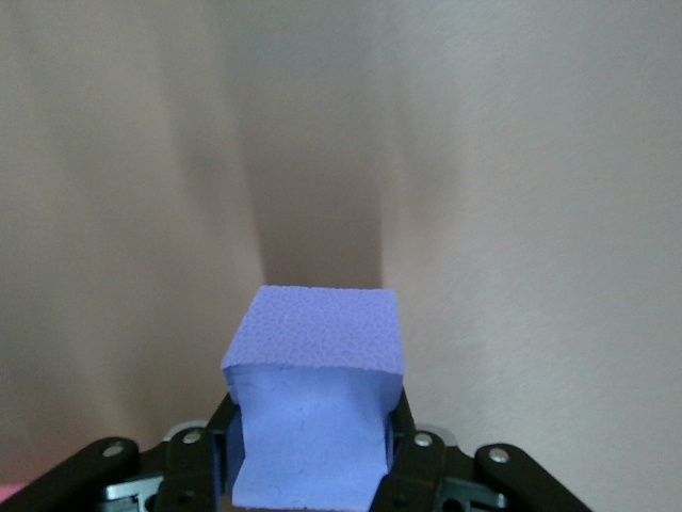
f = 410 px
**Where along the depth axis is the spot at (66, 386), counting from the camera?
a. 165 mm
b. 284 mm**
b.

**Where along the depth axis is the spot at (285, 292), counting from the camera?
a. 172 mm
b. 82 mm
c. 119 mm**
a.

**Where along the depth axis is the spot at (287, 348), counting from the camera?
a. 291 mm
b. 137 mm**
b.

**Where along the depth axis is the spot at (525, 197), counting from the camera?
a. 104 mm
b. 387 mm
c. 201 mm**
c.

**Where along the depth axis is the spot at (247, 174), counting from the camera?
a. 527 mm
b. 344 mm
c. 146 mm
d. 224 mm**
d.

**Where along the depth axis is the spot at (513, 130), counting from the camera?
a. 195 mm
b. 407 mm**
a.

